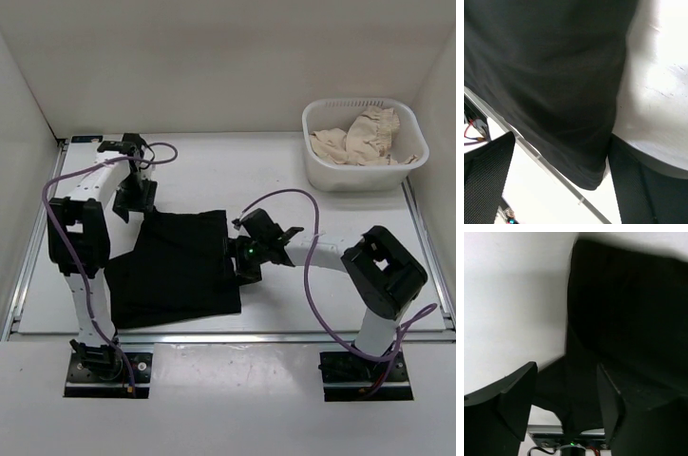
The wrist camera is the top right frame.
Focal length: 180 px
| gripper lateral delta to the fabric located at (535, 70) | left by 1.3 cm |
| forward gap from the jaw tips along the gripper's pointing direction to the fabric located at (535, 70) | 0.5 cm |
